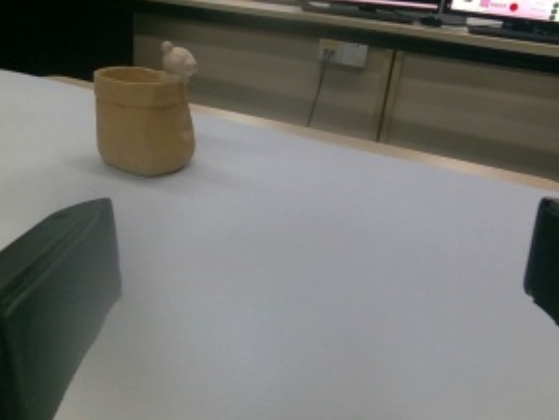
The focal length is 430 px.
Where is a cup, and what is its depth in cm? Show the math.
Pixel: (144, 118)
Opposite edges: (96, 123), (190, 119)
Apparent size = sqrt((190 - 96)^2 + (123 - 119)^2) = 94 px
Physical size: about 7.8 cm
Distance from the camera = focal length * physical size / apparent size = 430 * 7.8 / 94 = 35.7 cm
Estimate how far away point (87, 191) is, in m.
0.328
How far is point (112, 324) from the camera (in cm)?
20.8
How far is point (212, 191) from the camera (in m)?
0.346
